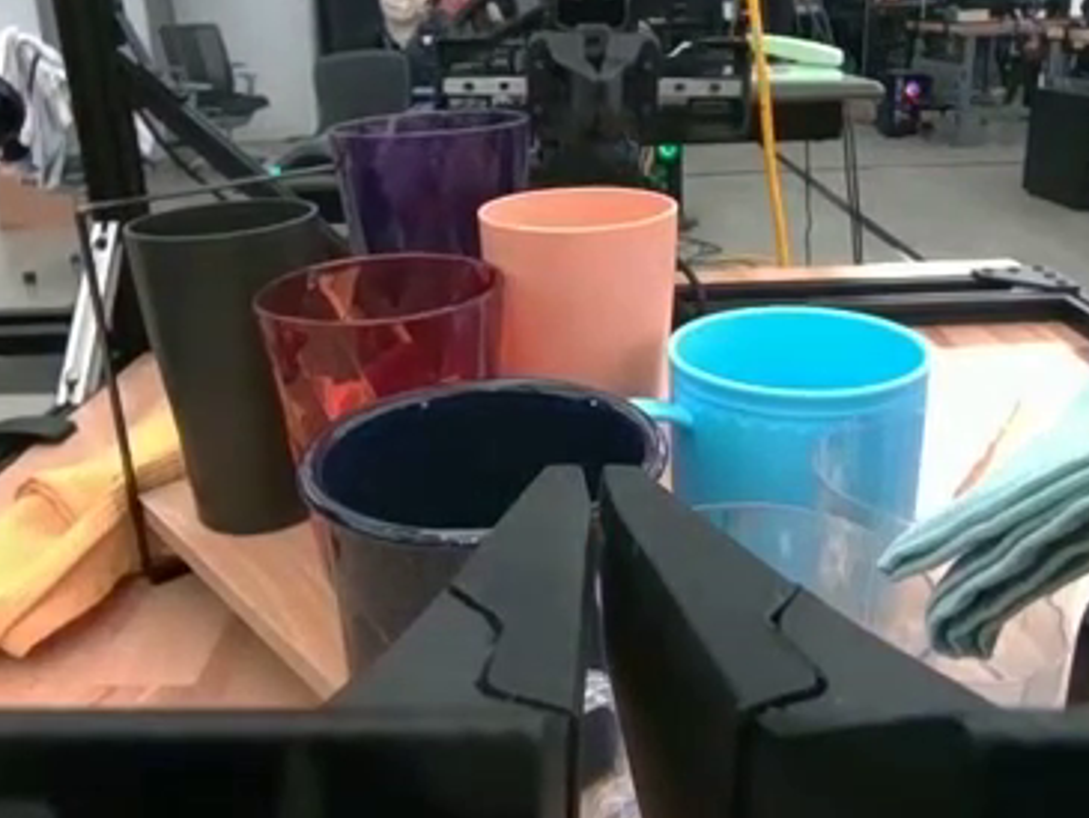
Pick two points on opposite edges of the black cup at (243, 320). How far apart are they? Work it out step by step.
True span ≈ 14.4 cm
Endpoints: (215, 204), (294, 523)
Span in pixels = √((294 - 215)² + (523 - 204)²) = 329 px
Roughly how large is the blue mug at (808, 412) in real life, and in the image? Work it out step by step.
True span ≈ 7.9 cm
Endpoints: (673, 396), (922, 426)
Span in pixels = √((922 - 673)² + (426 - 396)²) = 251 px
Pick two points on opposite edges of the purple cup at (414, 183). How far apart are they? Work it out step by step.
True span ≈ 7.9 cm
Endpoints: (341, 183), (523, 183)
Span in pixels = 523 - 341 = 182 px
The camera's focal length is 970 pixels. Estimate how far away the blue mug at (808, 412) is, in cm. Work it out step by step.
Distance from the camera = focal length × true span / span in pixels = 970 × 7.9 / 251 = 30.5 cm
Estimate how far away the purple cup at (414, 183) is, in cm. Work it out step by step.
Distance from the camera = focal length × true span / span in pixels = 970 × 7.9 / 182 = 42.1 cm
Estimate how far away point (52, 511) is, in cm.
48.3
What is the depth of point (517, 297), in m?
0.355
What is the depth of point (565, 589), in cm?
7.5
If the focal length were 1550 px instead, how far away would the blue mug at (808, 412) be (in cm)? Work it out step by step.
Distance from the camera = focal length × true span / span in pixels = 1550 × 7.9 / 251 = 48.8 cm
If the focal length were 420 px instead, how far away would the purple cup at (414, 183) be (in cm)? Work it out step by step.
Distance from the camera = focal length × true span / span in pixels = 420 × 7.9 / 182 = 18.2 cm
